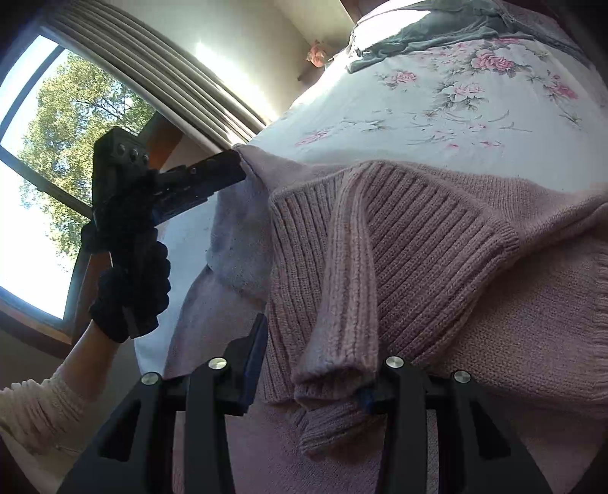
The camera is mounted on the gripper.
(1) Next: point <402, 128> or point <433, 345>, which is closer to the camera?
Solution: Point <433, 345>
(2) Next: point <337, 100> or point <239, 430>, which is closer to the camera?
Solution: Point <239, 430>
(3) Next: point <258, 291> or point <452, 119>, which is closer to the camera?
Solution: Point <258, 291>
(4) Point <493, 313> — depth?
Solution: 8.8 cm
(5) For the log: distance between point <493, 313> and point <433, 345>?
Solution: 4.1 cm
